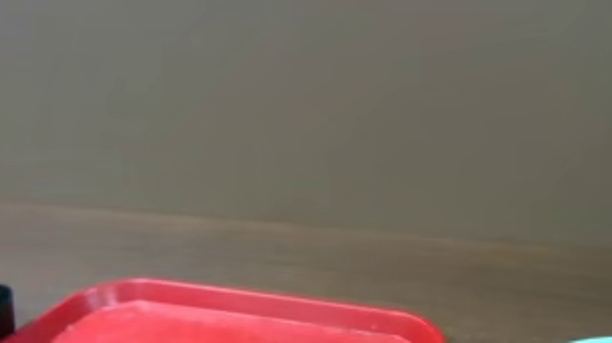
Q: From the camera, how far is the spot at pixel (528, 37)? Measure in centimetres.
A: Depth: 53.8 centimetres.
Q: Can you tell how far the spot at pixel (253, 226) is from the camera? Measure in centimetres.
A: The camera is 68.1 centimetres from the spot at pixel (253, 226).
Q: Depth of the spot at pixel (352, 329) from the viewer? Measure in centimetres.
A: It's roughly 46.9 centimetres from the lens.
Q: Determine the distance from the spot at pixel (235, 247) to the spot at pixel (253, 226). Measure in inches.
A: It comes to 2.0 inches.
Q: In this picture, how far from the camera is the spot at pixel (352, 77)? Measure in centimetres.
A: Depth: 60.8 centimetres.
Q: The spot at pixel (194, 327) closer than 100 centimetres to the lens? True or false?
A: true
